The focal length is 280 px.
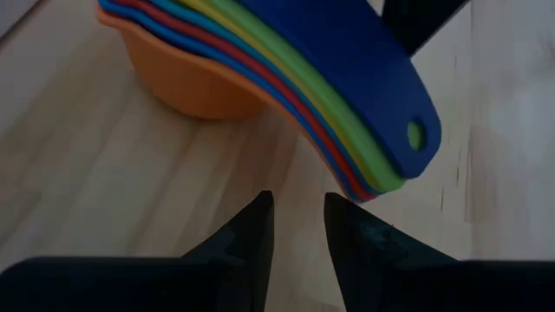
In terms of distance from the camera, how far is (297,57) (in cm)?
8.1

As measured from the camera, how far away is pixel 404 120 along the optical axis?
90 mm

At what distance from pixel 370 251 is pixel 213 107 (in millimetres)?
90

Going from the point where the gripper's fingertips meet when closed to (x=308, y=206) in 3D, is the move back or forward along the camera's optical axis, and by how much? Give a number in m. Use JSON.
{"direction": "forward", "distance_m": 0.028}

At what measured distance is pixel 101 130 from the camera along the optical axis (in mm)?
124

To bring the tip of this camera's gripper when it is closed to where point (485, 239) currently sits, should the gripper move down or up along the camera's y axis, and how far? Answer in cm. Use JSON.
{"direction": "down", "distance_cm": 2.8}

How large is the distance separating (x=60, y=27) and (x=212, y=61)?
10.4 cm

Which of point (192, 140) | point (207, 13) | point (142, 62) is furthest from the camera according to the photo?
point (192, 140)

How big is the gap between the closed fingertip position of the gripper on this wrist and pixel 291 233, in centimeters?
2.7

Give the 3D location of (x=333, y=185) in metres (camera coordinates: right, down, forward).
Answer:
(0.028, 0.014, 0.146)

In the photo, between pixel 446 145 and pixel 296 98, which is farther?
pixel 446 145

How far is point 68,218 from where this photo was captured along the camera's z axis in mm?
109

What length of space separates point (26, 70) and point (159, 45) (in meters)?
0.083

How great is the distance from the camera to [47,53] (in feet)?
0.427

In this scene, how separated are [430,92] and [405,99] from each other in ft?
0.398

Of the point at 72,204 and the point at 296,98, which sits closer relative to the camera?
the point at 296,98

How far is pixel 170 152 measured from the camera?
0.424ft

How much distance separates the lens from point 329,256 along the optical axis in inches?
5.19

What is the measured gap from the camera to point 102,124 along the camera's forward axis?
0.412 ft

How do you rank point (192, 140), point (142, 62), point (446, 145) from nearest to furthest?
1. point (142, 62)
2. point (192, 140)
3. point (446, 145)

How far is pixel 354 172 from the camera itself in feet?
0.297

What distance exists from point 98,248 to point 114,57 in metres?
0.091

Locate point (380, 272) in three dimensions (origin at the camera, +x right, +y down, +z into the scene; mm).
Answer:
(23, 26, 63)

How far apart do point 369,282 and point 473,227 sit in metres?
0.129

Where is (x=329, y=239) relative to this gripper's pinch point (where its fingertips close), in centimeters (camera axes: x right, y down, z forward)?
(0.7, 1.0, -1.1)

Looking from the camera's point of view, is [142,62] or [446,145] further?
[446,145]

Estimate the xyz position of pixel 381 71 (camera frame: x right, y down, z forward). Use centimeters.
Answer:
(3.2, -2.7, 8.8)
